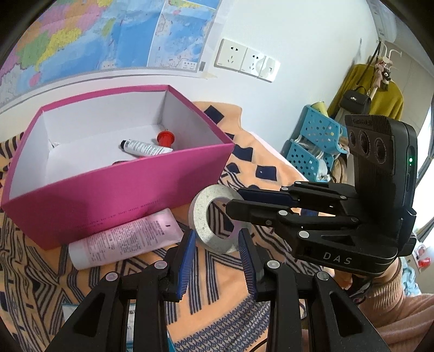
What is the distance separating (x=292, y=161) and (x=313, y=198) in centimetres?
80.9

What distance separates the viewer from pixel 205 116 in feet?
0.788

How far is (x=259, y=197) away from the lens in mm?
155

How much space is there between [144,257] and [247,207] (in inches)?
5.50

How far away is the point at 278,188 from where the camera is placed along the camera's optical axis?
0.350m

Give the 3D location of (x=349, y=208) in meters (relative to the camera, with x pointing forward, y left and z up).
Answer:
(0.113, -0.115, -0.016)

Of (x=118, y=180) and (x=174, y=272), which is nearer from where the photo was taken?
(x=174, y=272)

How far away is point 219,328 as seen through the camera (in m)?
0.141

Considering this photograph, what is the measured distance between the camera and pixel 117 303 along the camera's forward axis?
50 mm

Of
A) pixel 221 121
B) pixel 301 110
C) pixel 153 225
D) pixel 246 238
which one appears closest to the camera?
pixel 246 238

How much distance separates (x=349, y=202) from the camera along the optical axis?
0.401 ft

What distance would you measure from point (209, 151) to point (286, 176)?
0.898 feet

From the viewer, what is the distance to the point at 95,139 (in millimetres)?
275

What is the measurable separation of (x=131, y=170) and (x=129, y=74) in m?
0.292

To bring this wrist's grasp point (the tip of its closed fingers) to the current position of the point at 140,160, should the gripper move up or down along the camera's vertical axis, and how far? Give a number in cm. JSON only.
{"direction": "up", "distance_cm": 6.3}

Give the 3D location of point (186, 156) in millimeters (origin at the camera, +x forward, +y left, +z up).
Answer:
(174, 34, 37)

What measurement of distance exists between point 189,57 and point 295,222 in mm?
418

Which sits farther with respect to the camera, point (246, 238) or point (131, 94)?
point (131, 94)

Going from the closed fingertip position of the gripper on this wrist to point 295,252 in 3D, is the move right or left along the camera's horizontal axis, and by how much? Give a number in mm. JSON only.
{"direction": "right", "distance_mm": 50}

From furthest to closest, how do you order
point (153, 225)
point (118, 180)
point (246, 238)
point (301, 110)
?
1. point (301, 110)
2. point (153, 225)
3. point (118, 180)
4. point (246, 238)

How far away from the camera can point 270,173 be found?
14.81 inches

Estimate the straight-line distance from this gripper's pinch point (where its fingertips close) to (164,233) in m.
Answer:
0.090

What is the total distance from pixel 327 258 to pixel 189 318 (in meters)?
0.154

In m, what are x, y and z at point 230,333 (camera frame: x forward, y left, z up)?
(0.137, -0.014, -0.161)

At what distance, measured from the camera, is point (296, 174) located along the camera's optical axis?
40.0cm

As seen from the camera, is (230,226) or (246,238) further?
(230,226)

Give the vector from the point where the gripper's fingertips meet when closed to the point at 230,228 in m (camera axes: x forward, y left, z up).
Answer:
(0.116, -0.019, -0.021)
